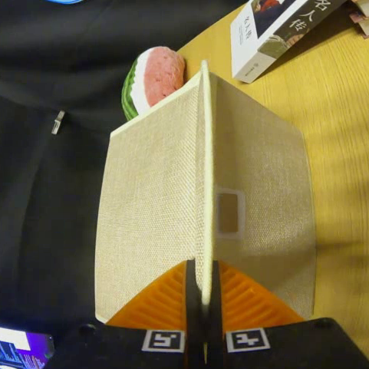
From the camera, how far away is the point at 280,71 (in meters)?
0.351

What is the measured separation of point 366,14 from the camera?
0.178 metres

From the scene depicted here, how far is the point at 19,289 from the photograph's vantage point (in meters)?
0.755

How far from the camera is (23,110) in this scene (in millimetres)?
876

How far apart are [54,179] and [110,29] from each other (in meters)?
0.680

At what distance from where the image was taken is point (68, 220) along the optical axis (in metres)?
0.943

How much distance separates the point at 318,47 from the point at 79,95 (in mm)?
925

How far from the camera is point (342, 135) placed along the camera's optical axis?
0.853ft

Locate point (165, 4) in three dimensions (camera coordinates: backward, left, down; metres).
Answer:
(-0.535, 0.067, -0.577)

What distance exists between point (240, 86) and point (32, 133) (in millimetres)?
884

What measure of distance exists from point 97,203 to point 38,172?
0.289m

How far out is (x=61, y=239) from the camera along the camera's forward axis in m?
0.910

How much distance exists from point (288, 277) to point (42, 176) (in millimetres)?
977

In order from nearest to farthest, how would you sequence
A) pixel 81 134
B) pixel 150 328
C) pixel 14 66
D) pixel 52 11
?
1. pixel 150 328
2. pixel 52 11
3. pixel 14 66
4. pixel 81 134

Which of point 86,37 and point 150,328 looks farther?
point 86,37

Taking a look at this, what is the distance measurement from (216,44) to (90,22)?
0.425 m

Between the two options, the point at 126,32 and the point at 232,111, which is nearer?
the point at 232,111

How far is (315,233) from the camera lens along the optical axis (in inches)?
10.73

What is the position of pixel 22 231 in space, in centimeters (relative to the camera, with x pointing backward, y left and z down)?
(-82.3, 63.2, 22.4)

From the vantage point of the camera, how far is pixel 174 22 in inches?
23.67

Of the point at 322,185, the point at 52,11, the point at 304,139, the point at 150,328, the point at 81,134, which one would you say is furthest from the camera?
the point at 81,134

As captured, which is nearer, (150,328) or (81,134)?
(150,328)

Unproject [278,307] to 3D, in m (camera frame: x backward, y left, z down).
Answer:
(-0.093, -0.039, 0.063)
